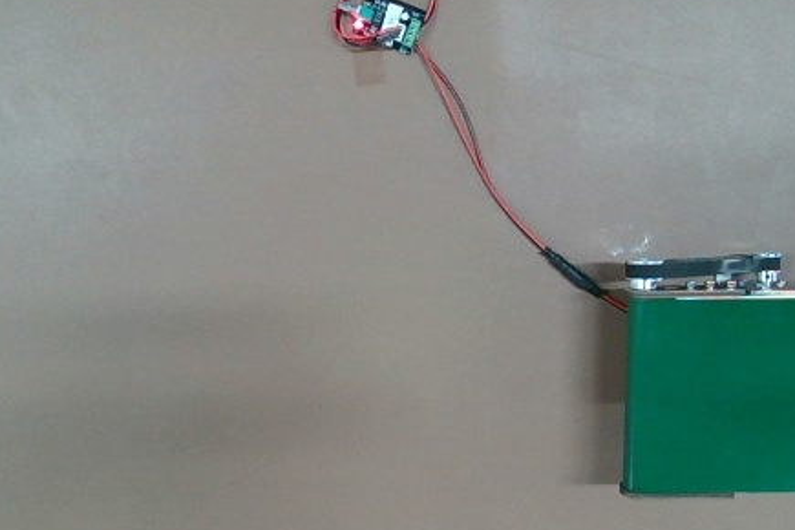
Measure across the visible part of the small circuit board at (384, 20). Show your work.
Physical span: about 5.0 cm
Endpoints: (357, 9), (418, 34)
Apparent span = sqrt((418 - 357)^2 + (34 - 9)^2) = 66 px
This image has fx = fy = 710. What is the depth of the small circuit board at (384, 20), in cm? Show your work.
Distance from the camera = focal length * physical span / apparent span = 710 * 5.0 / 66 = 53.8 cm
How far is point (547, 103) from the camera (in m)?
0.553
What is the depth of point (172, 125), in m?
0.568
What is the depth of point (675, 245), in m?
0.567
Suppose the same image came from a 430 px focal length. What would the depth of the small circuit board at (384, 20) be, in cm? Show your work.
Distance from the camera = focal length * physical span / apparent span = 430 * 5.0 / 66 = 32.6 cm
